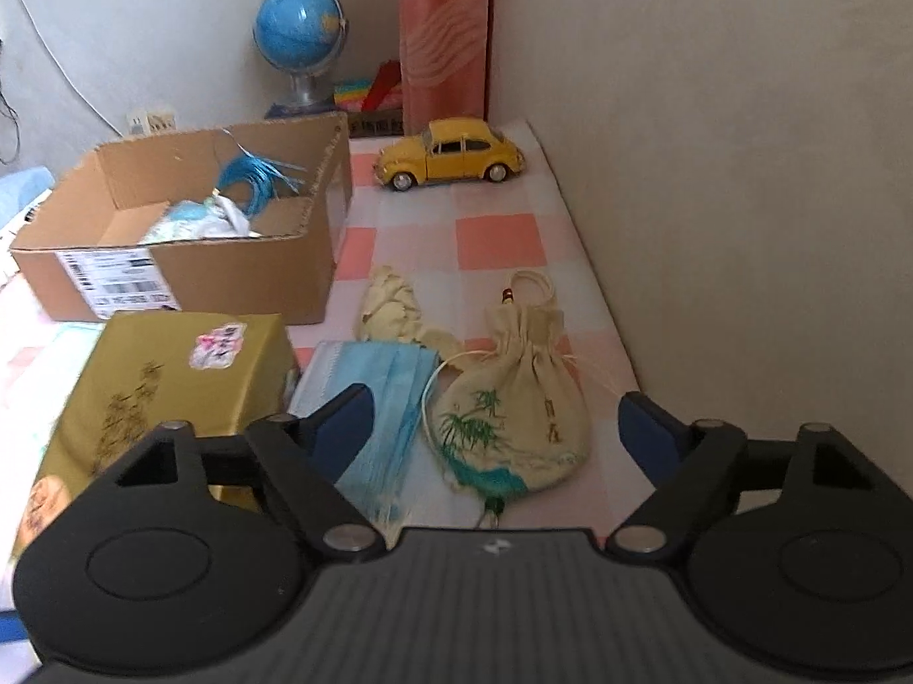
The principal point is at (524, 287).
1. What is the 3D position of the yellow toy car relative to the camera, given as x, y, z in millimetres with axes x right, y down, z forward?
[-33, -101, 366]
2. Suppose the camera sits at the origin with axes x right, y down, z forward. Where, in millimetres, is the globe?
[-400, -516, 844]
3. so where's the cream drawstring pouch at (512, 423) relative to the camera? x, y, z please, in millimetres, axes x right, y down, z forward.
[5, 61, 207]
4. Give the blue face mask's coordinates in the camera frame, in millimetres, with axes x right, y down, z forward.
[-44, 38, 210]
